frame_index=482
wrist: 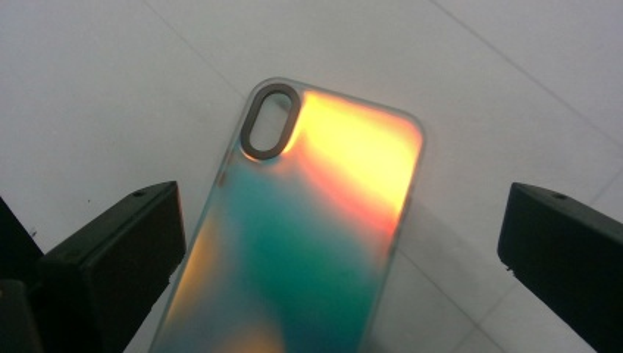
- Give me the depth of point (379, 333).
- 4.8 in.
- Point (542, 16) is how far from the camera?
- 5.5 in.
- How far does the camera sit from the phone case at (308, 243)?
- 5.1 in.
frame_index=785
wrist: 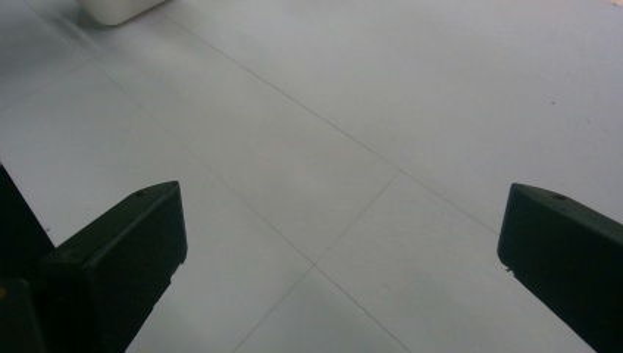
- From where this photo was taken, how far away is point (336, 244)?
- 8.1 in.
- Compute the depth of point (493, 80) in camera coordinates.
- 10.8 in.
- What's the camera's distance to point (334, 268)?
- 7.8 in.
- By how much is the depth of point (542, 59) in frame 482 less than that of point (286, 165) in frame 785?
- 4.1 in.
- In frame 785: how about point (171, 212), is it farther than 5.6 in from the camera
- No.
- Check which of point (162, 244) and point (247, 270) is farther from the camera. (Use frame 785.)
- Point (247, 270).
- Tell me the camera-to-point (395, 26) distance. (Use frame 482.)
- 5.6 in.
